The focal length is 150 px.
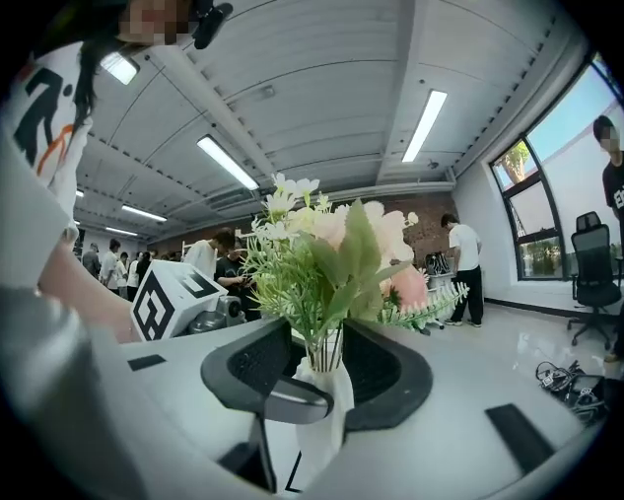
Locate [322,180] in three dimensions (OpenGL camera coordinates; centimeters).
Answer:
(22.2, 142.5, -290.2)

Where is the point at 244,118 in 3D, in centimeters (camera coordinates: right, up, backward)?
(-81.1, 156.2, -134.3)

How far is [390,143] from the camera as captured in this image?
1.669 metres

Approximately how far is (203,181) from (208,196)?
1.735 feet

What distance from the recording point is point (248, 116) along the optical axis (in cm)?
132.7

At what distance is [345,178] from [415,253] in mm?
2073

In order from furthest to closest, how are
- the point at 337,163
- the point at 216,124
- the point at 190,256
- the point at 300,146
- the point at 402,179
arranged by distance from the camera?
the point at 402,179 → the point at 337,163 → the point at 300,146 → the point at 216,124 → the point at 190,256

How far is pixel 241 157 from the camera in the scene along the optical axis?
199.9cm

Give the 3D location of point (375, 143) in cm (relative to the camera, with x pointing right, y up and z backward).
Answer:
(97.0, 163.7, -189.4)

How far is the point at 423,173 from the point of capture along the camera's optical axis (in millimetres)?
2553

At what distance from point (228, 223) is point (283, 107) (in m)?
3.249

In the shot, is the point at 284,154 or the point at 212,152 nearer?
the point at 212,152

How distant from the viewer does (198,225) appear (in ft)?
12.834

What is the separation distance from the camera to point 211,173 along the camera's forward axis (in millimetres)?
2214

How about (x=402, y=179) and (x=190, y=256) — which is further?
(x=402, y=179)

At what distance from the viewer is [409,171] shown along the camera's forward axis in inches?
99.35

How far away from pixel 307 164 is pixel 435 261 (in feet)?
9.113

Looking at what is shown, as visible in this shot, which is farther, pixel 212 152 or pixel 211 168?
pixel 211 168

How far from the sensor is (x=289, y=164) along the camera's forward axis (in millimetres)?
2324

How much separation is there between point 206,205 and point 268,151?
2093mm

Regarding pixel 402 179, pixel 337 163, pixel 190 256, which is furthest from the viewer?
pixel 402 179

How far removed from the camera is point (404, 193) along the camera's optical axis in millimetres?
2787

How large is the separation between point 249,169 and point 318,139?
129.3 centimetres
